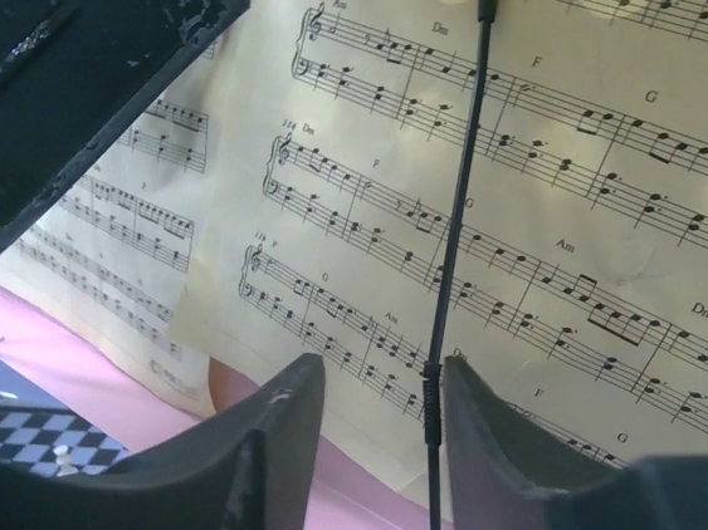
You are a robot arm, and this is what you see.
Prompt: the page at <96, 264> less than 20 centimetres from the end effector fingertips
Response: yes

